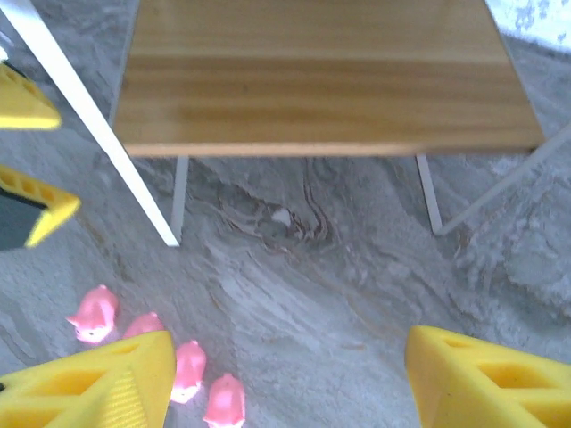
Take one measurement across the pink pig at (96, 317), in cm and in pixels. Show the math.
Physical size ≈ 3.5 cm
Edges: (81, 302), (110, 331)
Apparent size = √((110 - 81)² + (331 - 302)²) = 41 px
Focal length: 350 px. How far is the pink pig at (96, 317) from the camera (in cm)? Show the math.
Depth = focal length × physical size / apparent size = 350 × 3.5 / 41 = 29.9 cm
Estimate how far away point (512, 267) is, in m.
0.369
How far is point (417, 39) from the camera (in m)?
0.273
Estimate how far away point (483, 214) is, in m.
0.394
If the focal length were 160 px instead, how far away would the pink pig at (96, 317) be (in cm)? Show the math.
Depth = focal length × physical size / apparent size = 160 × 3.5 / 41 = 13.7 cm
